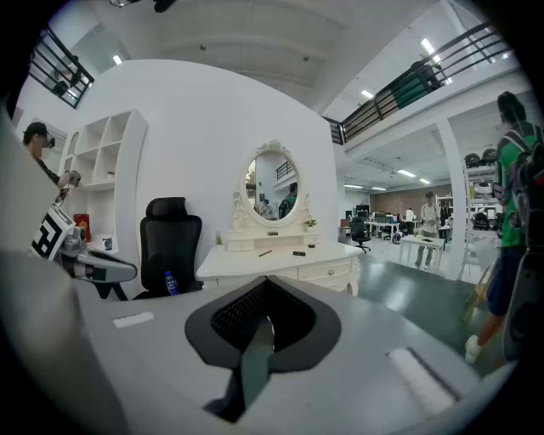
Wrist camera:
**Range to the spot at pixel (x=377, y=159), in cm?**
286.4

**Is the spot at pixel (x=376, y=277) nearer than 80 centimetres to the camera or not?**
no

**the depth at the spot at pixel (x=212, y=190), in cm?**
93.7

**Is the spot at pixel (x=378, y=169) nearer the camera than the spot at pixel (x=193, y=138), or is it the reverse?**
spot at pixel (x=193, y=138)

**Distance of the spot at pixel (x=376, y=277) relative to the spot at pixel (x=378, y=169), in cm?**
343.8

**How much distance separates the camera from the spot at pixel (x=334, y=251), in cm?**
77.0

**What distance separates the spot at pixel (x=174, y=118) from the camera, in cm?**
81.5

